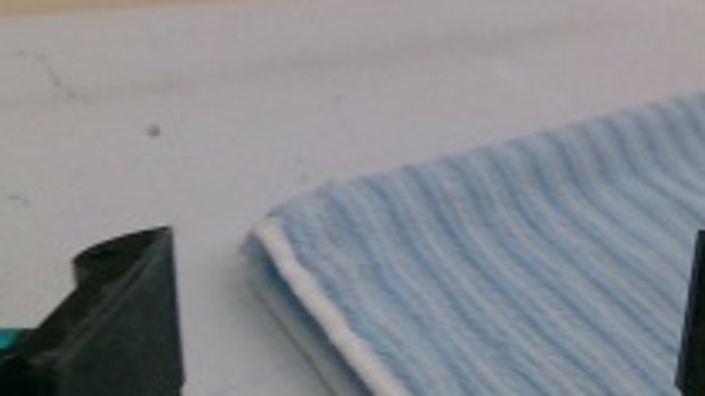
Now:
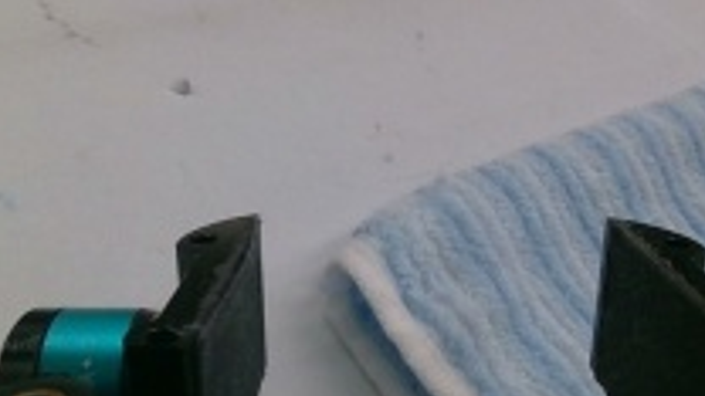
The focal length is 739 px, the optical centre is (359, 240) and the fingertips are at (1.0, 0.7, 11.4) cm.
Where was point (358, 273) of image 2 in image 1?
[266, 240]
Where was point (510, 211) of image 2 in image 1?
[381, 205]
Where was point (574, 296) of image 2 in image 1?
[428, 263]
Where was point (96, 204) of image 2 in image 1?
[86, 204]
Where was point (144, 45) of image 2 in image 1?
[127, 103]
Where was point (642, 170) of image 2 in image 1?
[490, 184]
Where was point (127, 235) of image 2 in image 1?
[107, 224]
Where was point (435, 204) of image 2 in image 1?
[324, 197]
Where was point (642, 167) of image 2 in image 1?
[490, 182]
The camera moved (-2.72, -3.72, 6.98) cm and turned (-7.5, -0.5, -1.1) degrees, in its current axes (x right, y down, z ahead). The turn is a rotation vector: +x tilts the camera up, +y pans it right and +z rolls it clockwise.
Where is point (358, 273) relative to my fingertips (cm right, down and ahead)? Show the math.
Same point in image 1: (266, 240)
Lens distortion: small
With the camera's turn undone = (266, 240) rotated by (7.5, 0.5, 1.1) degrees = (273, 141)
Shift in y = 141 − 273 = -132 px
Pixels from centre = 141 − 240 = -99 px
Depth = (focal length × move down − pixels from centre × move ahead) ÷ shift = (739 × (-3.72) − (-99) × 6.98) ÷ (-132) = (-2749.08 − (-691.02)) ÷ (-132) = -2058.06 ÷ (-132) = 15.6 cm
Right of the camera = (x − centre x) × depth ÷ focal length = (358 − 359) × 15.6 ÷ 739 = 0.0 cm
Down from the camera = (y − centre y) × depth ÷ focal length = (273 − 240) × 15.6 ÷ 739 = 0.7 cm
Offset = (right, down, depth) − fingertips = (0.0, 0.7, 15.6) − (1.0, 0.7, 11.4) = (-1.0, 0.0, 4.2) cm
Is that point where the fingertips would close? no
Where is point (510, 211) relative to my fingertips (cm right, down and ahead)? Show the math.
Same point in image 1: (381, 205)
Lens distortion: small
With the camera's turn undone = (381, 205) rotated by (7.5, 0.5, 1.1) degrees = (389, 107)
Shift in x = 389 − 510 = -121 px
Pixels from centre = 389 − 359 = 30 px
Depth = (focal length × move right − pixels from centre × move ahead) ÷ shift = (739 × (-2.72) − 30 × 6.98) ÷ (-121) = (-2010.08 − 209.4) ÷ (-121) = -2219.48 ÷ (-121) = 18.3 cm
Right of the camera = (x − centre x) × depth ÷ focal length = (510 − 359) × 18.3 ÷ 739 = 3.7 cm
Down from the camera = (y − centre y) × depth ÷ focal length = (211 − 240) × 18.3 ÷ 739 = -0.7 cm
Offset = (right, down, depth) − fingertips = (3.7, -0.7, 18.3) − (1.0, 0.7, 11.4) = (2.7, -1.4, 6.9) cm
Is that point where the fingertips would close? no
